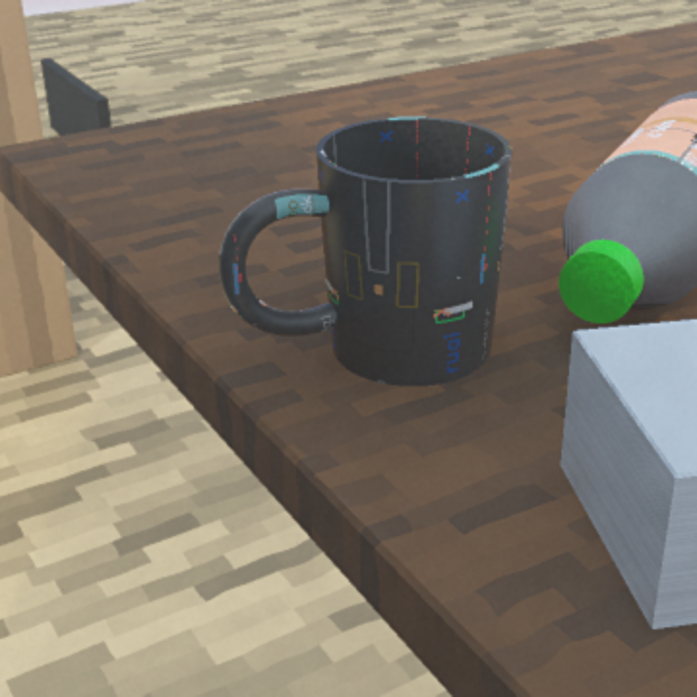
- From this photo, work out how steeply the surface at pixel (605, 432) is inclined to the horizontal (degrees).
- 90 degrees
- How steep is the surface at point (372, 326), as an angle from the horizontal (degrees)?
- 87 degrees
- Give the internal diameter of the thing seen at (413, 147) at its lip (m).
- 0.068 meters
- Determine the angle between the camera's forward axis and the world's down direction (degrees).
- 61 degrees
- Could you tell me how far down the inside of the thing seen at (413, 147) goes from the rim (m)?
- 0.080 meters
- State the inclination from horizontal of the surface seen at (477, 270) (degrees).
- 87 degrees
